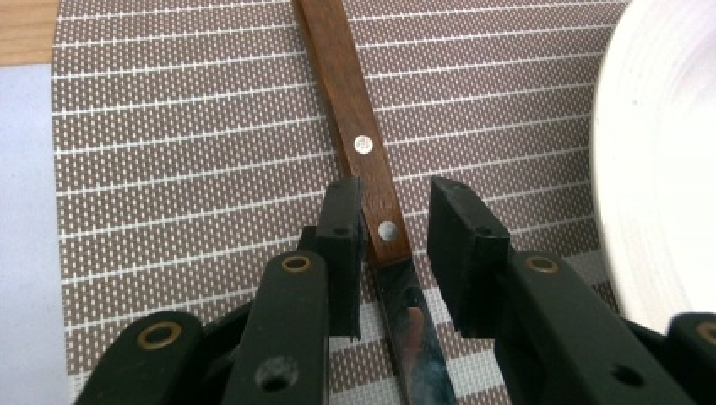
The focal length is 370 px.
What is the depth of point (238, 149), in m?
0.119
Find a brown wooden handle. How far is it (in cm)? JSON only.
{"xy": [321, 17], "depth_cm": 12.3}
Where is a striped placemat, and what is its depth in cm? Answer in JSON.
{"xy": [195, 156], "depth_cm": 11.6}
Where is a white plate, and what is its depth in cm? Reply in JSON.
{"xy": [654, 103], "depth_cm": 11.2}
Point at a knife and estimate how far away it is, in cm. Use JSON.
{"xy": [419, 358], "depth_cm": 10.0}
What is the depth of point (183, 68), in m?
0.123
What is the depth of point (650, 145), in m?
0.109
